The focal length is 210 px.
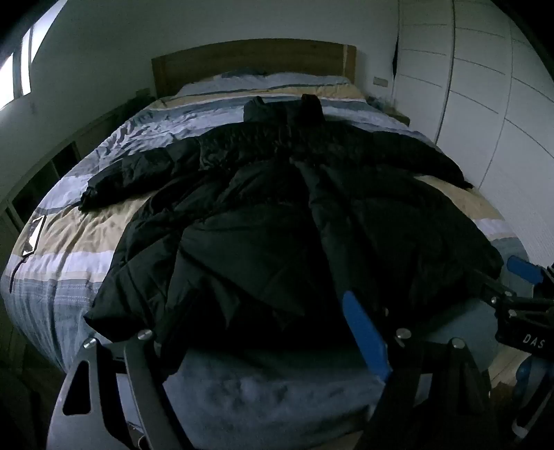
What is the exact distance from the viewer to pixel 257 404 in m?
0.164

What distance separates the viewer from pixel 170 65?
4.379ft

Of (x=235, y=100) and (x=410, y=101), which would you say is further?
(x=410, y=101)

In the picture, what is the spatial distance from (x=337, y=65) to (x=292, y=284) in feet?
6.884

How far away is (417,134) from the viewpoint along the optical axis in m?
0.791

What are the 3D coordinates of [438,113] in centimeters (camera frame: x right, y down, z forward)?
(132.8, -96.9, 113.1)

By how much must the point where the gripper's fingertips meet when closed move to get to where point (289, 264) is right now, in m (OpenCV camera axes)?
(0.015, -0.004, 0.079)

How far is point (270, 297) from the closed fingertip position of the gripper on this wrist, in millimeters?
63

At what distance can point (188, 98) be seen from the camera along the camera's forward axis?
1299 millimetres

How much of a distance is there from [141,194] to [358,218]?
0.462 m

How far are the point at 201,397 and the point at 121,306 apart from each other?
12.8 cm

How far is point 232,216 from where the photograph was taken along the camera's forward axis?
267 millimetres

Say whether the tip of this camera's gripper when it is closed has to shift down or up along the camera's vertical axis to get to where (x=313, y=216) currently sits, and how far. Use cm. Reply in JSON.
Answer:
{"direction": "up", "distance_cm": 5.5}

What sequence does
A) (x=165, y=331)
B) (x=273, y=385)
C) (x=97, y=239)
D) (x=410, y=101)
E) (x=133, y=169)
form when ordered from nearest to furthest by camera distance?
1. (x=165, y=331)
2. (x=273, y=385)
3. (x=97, y=239)
4. (x=133, y=169)
5. (x=410, y=101)

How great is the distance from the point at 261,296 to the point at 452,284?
0.819ft

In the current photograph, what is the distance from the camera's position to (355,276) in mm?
195

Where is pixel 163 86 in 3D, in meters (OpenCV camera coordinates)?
(-1.057, -1.393, 1.464)

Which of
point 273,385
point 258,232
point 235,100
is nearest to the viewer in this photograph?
point 273,385

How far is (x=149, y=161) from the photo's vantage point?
1.455ft

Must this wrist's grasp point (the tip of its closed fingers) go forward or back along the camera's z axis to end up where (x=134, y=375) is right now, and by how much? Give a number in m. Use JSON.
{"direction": "back", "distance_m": 0.083}

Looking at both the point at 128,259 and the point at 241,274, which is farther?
the point at 128,259

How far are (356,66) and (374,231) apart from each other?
7.051 feet

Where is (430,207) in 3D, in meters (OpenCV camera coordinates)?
(0.285, -0.047, 0.313)

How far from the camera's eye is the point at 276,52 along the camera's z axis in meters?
1.366

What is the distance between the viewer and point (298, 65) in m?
1.452

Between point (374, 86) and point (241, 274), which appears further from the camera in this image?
point (374, 86)

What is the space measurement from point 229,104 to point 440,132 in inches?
63.53
